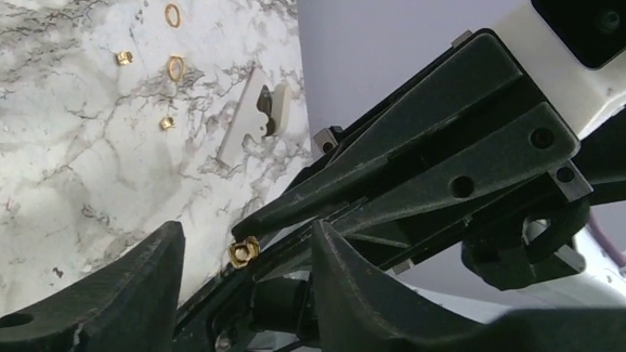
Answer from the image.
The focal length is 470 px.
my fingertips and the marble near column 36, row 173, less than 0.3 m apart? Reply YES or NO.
YES
